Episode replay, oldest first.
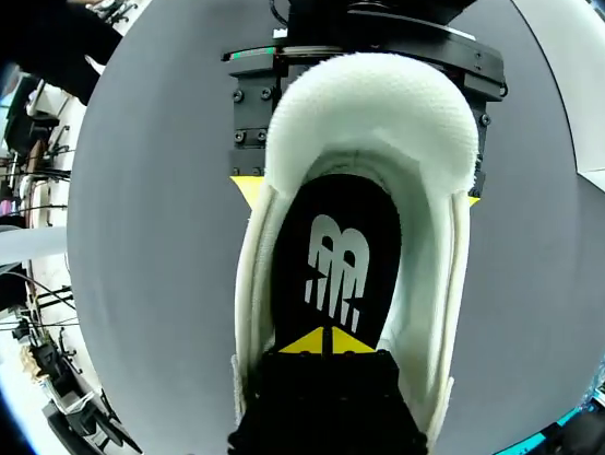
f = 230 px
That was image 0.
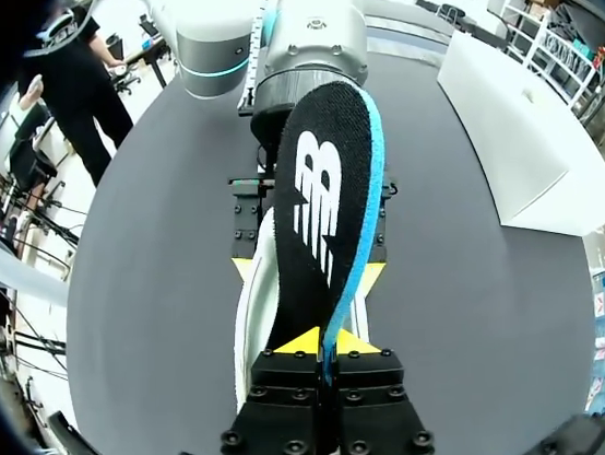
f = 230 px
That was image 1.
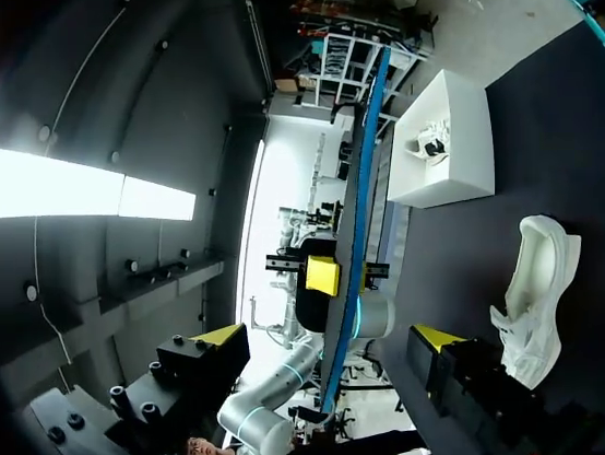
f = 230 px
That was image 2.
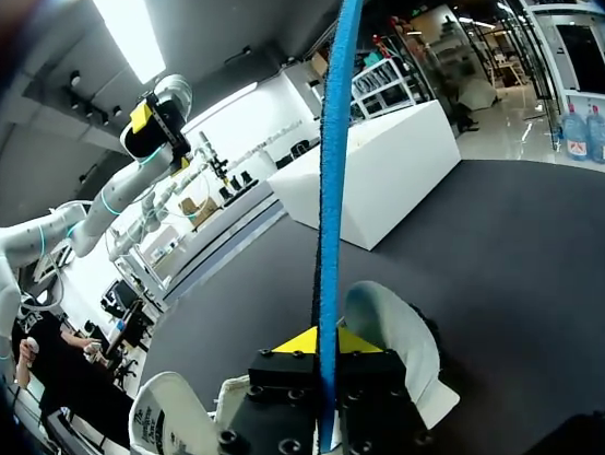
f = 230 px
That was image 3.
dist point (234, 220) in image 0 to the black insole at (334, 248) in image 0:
0.086 meters
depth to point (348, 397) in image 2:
3.407 meters
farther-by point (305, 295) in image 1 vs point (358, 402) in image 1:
0.046 meters
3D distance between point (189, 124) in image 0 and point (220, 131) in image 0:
0.038 meters
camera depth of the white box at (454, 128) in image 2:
0.370 meters
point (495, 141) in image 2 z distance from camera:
0.368 meters
